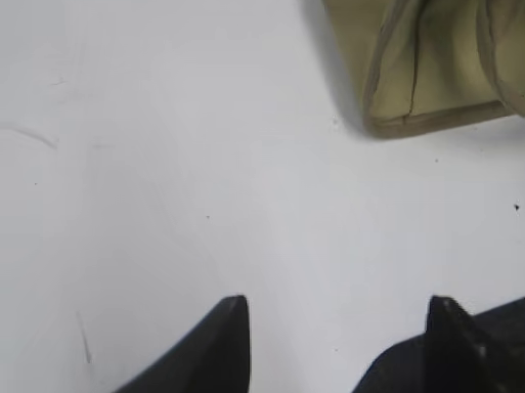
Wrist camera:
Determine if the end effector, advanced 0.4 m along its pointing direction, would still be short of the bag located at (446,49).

No

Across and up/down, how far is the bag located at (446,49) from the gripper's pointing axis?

Right 0.081 m; up 0.046 m

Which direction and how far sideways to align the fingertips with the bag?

Right 0.081 m

